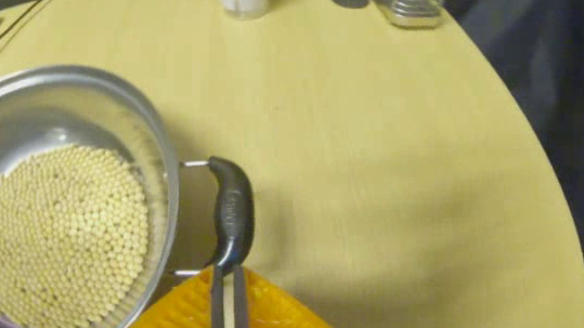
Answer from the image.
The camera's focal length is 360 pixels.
<question>Judging by depth only, is the spot at x=315, y=184 nearer to the viewer than the spot at x=439, y=104?</question>
<answer>yes</answer>
<question>Less than 6 inches from the camera: is that where the spot at x=78, y=236 is?</question>
<answer>no</answer>
<question>Estimate the distance between the camera and the spot at x=477, y=234.</question>
<answer>10 inches</answer>
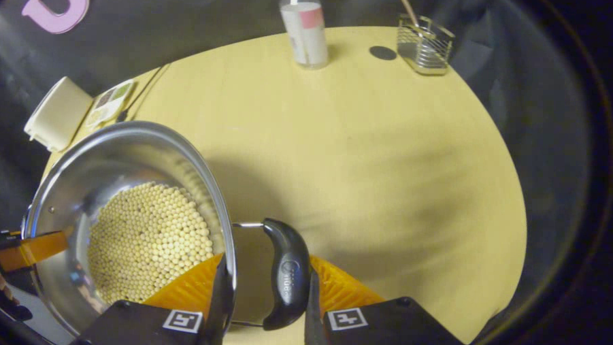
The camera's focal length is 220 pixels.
<question>Judging by depth only, is the spot at x=286, y=93 nearer to the viewer than the spot at x=101, y=245?</question>
<answer>no</answer>
<question>Less than 1.1 inches from the camera: is that where the spot at x=161, y=307 is?</question>
<answer>no</answer>
<question>Estimate the distance between the camera and the spot at x=365, y=179.</question>
<answer>10 inches</answer>
